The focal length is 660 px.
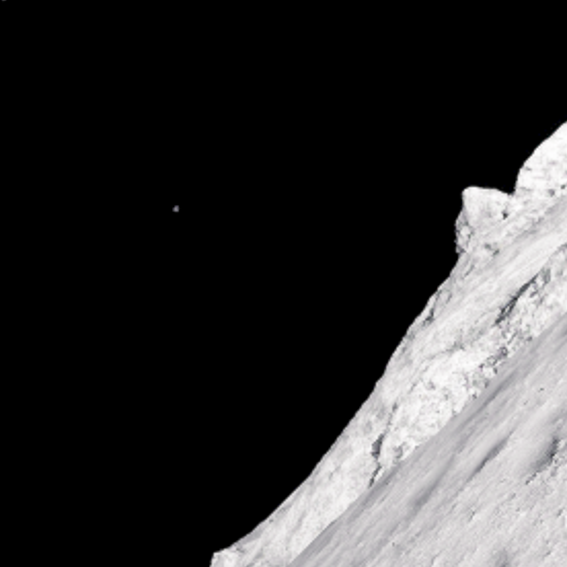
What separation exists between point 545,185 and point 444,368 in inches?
470

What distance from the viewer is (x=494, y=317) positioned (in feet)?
34.9

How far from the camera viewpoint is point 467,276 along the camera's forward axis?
17.5m

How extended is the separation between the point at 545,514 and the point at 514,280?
7.85 m

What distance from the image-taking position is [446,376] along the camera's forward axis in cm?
1002

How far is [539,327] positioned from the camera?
9003 mm

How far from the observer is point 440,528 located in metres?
6.09

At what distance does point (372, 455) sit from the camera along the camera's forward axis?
11445 mm

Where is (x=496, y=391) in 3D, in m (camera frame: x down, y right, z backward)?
(1.46, 2.90, -8.46)

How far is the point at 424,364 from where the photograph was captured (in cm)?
1110

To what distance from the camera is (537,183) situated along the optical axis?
65.7ft

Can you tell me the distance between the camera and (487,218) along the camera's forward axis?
22951mm

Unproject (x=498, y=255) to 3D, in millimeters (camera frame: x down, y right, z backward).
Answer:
(-674, 5373, -15888)

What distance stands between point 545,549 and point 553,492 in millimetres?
663

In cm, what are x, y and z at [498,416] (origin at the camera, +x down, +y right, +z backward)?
(160, 260, -748)

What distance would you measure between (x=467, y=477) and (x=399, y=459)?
353 cm

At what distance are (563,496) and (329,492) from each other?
757 centimetres
